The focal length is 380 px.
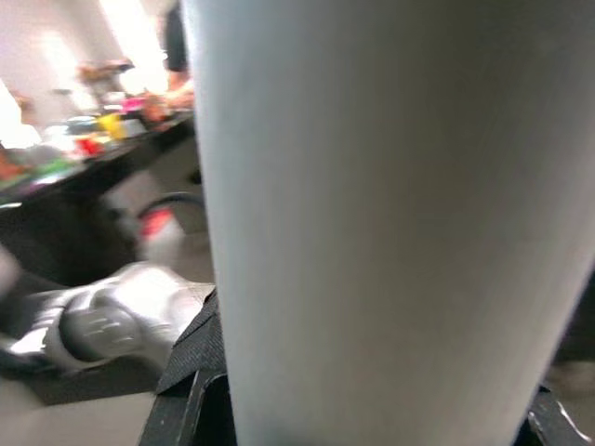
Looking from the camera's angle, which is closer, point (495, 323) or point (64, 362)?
point (495, 323)

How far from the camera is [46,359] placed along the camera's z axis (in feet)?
0.86

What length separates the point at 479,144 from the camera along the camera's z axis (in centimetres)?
3.7

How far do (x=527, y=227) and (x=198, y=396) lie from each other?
5.4 cm

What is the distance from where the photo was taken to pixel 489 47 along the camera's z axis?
0.110 feet

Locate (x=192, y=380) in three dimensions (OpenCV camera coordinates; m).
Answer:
(-0.018, 0.028, 0.064)

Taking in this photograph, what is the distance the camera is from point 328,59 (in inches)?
1.41

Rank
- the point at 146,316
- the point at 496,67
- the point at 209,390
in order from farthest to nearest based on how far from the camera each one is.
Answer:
the point at 146,316
the point at 209,390
the point at 496,67

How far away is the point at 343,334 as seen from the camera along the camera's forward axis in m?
0.05

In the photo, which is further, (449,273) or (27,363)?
(27,363)

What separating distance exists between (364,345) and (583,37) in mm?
39

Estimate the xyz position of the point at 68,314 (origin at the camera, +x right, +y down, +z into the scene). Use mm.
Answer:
(-160, 66, 258)

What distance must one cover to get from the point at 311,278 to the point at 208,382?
31mm

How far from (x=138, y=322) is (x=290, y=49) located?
0.852ft

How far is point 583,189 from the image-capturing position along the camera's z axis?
4.1 cm

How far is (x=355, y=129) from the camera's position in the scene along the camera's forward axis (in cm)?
3.7

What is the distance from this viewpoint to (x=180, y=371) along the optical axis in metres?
0.07

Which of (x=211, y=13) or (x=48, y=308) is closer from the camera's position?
(x=211, y=13)

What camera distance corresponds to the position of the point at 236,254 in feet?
0.17

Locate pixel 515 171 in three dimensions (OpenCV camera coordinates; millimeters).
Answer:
(22, -5, 38)

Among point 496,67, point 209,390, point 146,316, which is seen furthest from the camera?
point 146,316

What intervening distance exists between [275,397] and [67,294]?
0.28 m
